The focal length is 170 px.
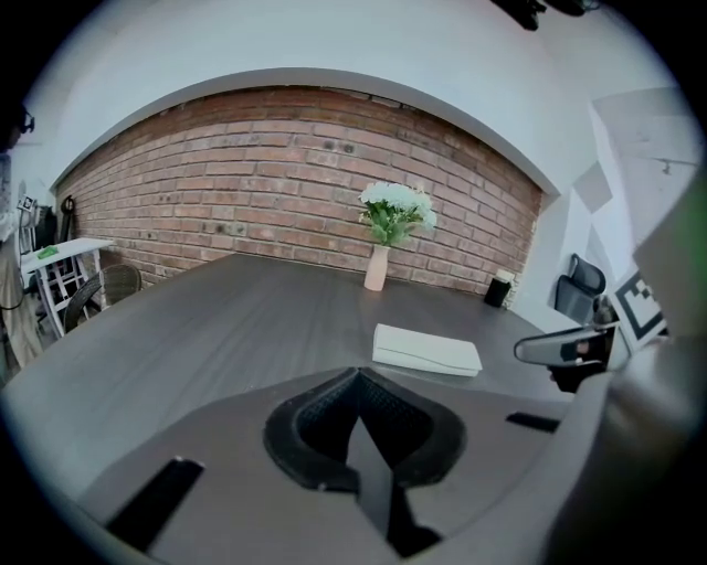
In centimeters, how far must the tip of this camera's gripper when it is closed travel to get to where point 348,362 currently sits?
10.5

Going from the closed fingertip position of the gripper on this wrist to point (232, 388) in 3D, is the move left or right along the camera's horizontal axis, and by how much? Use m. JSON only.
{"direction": "left", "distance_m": 0.129}

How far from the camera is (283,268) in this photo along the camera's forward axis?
0.505 m

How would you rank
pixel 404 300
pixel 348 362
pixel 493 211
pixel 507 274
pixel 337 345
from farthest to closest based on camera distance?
pixel 493 211, pixel 507 274, pixel 404 300, pixel 337 345, pixel 348 362

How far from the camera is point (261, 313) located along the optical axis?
0.258 meters

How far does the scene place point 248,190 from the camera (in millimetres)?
506

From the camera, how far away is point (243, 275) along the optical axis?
390mm

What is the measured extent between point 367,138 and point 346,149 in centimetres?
8.8

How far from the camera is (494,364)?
0.232 m

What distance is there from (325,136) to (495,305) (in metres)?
0.933

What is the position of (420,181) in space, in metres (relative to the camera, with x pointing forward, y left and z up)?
(0.546, -0.243, 0.381)

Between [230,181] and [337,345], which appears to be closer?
[337,345]

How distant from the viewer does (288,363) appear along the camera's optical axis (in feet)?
0.589

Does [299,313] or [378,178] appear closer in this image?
[299,313]

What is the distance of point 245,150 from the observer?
45.4cm

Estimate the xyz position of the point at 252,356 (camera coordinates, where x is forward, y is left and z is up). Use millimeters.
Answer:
(172, 123, -89)

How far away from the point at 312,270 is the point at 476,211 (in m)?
0.719

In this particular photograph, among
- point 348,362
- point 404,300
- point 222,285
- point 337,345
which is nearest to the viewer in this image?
point 348,362

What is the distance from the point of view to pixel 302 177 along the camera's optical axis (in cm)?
51.2

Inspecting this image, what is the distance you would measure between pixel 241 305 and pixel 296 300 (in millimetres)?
107

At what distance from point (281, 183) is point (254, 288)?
0.408m

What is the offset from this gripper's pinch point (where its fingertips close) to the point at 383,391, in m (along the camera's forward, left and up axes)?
(-0.031, -0.007, -0.004)

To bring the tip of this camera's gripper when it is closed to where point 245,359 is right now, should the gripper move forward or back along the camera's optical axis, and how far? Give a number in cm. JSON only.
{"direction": "forward", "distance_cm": 5.6}

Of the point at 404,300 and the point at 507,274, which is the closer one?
the point at 404,300

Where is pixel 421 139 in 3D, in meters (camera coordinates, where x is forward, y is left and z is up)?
(0.490, -0.249, 0.543)

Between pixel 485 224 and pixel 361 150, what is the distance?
608 mm

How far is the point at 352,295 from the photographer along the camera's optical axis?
0.416 meters
